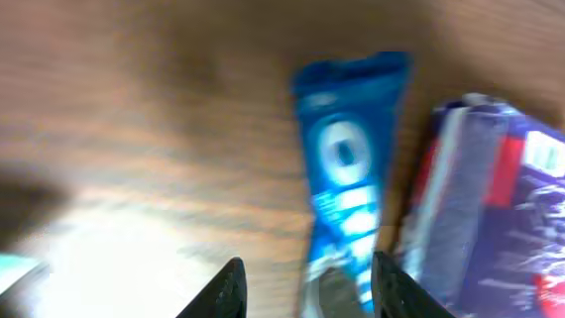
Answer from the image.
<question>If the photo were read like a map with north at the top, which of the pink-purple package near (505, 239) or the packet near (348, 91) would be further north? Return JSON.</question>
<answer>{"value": "the packet"}</answer>
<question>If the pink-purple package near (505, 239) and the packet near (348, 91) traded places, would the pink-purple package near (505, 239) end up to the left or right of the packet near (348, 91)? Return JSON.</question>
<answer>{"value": "left"}</answer>
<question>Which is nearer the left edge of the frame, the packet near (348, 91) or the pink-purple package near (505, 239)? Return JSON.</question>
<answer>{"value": "the packet"}</answer>
